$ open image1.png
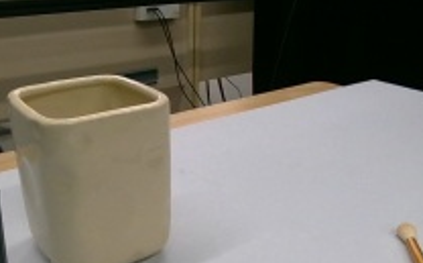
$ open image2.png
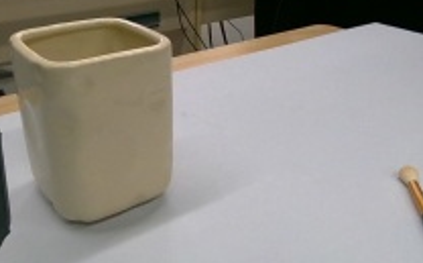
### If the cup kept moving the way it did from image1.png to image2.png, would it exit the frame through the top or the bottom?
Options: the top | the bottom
the top

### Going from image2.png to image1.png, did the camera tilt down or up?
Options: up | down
up

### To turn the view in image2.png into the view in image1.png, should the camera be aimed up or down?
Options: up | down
up

